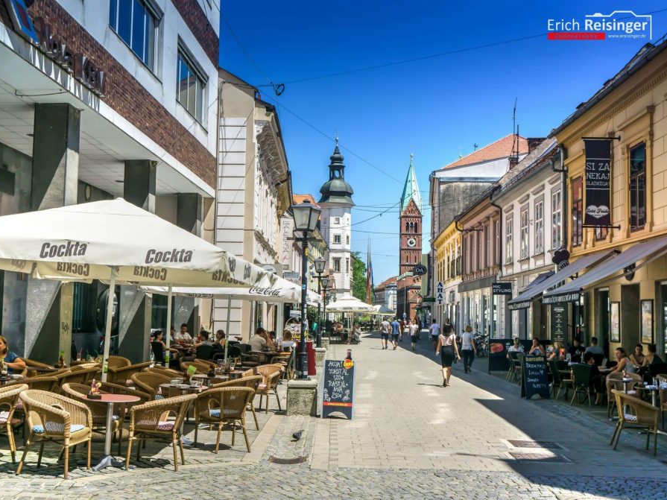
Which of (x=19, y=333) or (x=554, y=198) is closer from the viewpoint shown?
(x=19, y=333)

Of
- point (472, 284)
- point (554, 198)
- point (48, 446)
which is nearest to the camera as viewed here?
point (48, 446)

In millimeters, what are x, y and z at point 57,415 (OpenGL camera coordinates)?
(-2671, -1603, -7339)

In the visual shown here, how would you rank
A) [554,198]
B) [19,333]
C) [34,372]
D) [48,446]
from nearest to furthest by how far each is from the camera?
1. [48,446]
2. [34,372]
3. [19,333]
4. [554,198]

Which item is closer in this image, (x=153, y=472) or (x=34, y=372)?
(x=153, y=472)

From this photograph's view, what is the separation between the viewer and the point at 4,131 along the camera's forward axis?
14.7 m

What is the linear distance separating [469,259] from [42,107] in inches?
1339

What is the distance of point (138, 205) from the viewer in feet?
57.1

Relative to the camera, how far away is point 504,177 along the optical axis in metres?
39.4

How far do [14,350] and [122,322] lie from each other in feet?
15.6

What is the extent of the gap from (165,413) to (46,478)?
1604mm

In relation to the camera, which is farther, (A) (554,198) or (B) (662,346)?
(A) (554,198)

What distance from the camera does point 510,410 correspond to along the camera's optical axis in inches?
574

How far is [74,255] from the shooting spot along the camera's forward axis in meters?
8.07

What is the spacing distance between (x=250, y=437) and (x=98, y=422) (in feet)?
8.95

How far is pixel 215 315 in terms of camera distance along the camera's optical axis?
27.9m

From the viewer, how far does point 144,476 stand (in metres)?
7.65

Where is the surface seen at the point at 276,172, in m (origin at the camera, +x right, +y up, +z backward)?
(-2.91, 3.94, -38.33)

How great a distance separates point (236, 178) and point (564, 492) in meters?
22.2

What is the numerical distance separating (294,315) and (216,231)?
2013cm

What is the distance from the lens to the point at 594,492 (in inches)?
298

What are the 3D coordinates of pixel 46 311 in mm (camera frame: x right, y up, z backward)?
(-4785, -1032, -12638)

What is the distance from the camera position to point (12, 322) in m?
16.2
